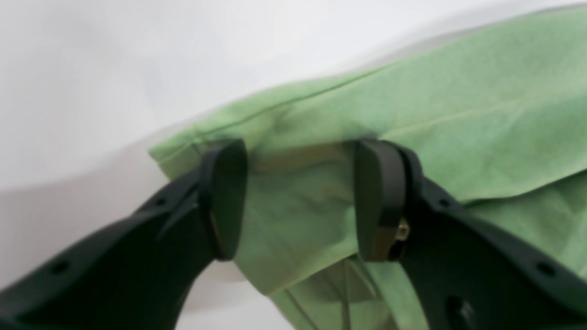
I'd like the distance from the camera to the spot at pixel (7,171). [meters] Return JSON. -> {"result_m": 0.130}
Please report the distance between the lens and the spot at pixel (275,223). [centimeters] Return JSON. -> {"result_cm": 11.7}
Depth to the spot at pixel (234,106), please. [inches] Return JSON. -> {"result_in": 4.5}
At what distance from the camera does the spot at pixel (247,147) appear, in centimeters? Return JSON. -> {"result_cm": 11.3}
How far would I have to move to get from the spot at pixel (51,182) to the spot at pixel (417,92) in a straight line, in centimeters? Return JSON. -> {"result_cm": 16.2}
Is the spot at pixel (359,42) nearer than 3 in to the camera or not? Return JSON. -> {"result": false}
